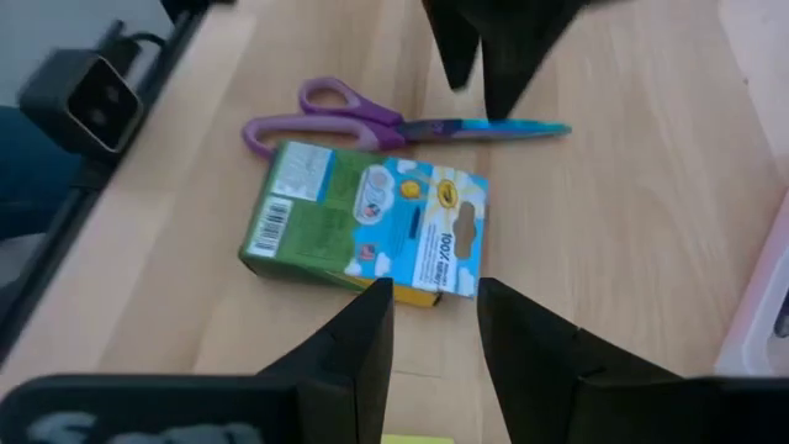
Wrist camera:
> how far till the fingertips are even with the box @ (365, 216)
Tell me briefly.
Close to 95 mm.
> How far should the hand move laterally to line up with the box @ (365, 216)? Tell me briefly.
Maybe 26 mm to the left.
